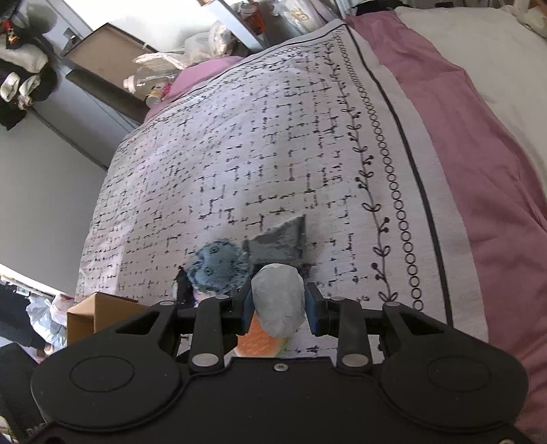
Ranking the pink sheet @ (479, 171) and pixel (99, 118) by distance from the camera, which comes out farther? Answer in JSON.
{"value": "pixel (99, 118)"}
What's the z-distance of the burger plush @ (256, 342) from the camera? Give it in millimetres. No need to be exact. Answer in JSON.
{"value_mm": 208}
Judge whether pixel (213, 230) lies more than 530 mm away from the camera. Answer in JSON.
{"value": false}
Give me the range from the camera to pixel (419, 36). Give it in millimetres. No need to be exact. Answer in JSON.
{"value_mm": 288}
Please report the distance between the lens and pixel (448, 151). Give it in millimetres. No need to be exact. Answer in JSON.
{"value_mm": 227}
depth check: pixel (383, 191) beyond pixel (178, 279)? Answer in JSON.
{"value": false}
Let me know the depth of pixel (234, 99). Give it in millimetres. No need to be exact. Answer in JSON.
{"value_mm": 454}
